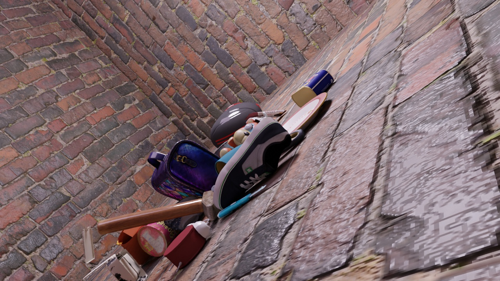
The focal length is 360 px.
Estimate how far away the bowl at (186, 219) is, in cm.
97.8
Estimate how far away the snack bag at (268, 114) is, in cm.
134.6
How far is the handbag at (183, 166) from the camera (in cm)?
106.8
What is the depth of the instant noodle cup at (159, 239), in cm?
103.8
